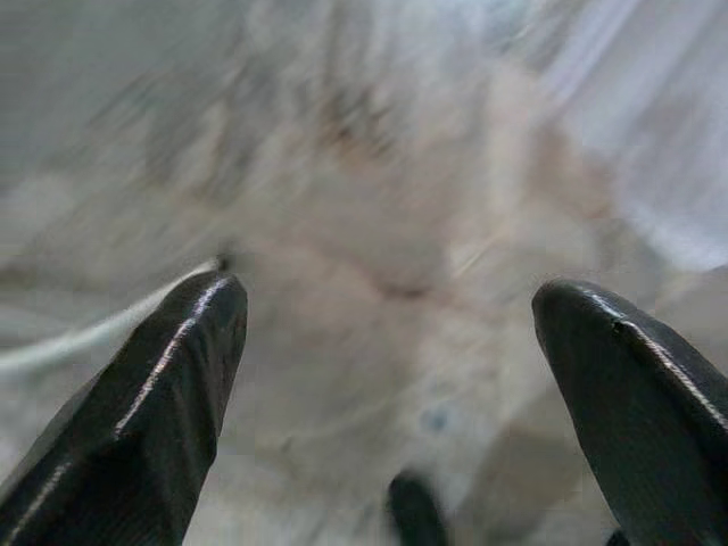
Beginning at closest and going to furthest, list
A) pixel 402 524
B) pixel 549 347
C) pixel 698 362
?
1. pixel 698 362
2. pixel 549 347
3. pixel 402 524

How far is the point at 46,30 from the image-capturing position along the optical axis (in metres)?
0.943

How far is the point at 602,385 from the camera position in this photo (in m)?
0.077

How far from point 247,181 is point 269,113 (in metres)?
0.145

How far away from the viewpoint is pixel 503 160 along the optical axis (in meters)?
0.816

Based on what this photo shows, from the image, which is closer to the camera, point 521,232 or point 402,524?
point 402,524

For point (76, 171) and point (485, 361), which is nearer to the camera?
point (485, 361)

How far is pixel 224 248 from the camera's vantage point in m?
0.782

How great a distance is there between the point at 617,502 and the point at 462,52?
95.4 cm

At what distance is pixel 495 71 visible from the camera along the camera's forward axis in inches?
34.49

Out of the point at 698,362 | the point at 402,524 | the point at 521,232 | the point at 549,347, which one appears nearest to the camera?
the point at 698,362

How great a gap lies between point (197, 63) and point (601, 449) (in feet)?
3.317

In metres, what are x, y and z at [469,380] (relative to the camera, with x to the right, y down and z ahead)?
(0.146, 0.159, 0.684)

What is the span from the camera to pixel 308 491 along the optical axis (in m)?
0.630

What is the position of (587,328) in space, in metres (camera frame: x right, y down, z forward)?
(0.038, 0.010, 0.081)

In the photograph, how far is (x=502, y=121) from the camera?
840 mm

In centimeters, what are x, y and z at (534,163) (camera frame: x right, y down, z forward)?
(29.0, -19.6, 81.4)

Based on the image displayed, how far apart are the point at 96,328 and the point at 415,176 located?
0.595 metres

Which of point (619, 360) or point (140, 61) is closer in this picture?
point (619, 360)

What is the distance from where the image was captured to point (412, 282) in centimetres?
75.6

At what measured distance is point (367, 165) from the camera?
818 mm

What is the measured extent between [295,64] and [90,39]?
0.436 m

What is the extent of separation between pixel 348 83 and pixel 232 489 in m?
0.718
